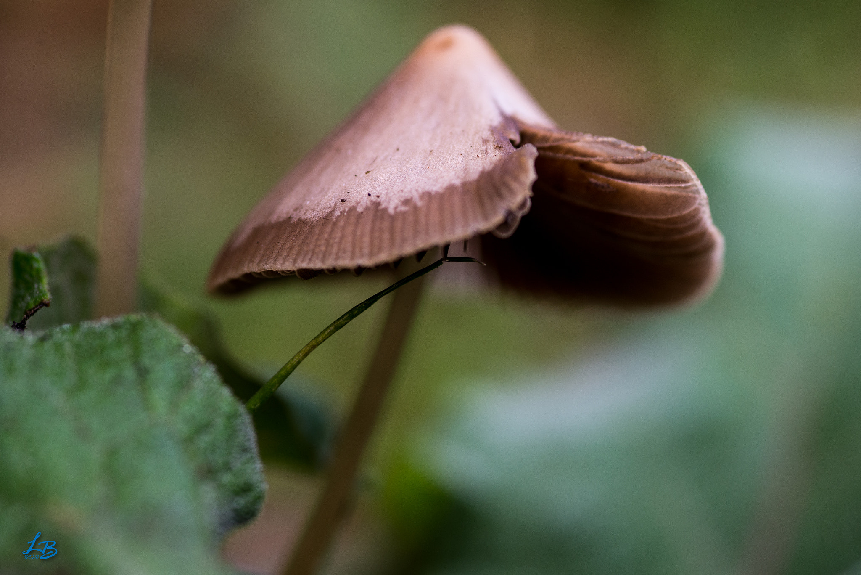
What's the distance from my viewpoint to the green leaf @ [274, 418] (centimetres)? A rough figure will do.
Around 8 cm
What's the distance from my viewpoint to the plant stem @ [333, 328] (centimetres)? A rough figure will do.
Around 6 cm
What's the distance from my viewpoint to pixel [823, 439] (centimetres)? A rough figure will do.
Around 10 cm
What's the distance from my viewpoint to pixel [683, 461] (centimetres)? A rough figure will do.
Around 10 cm
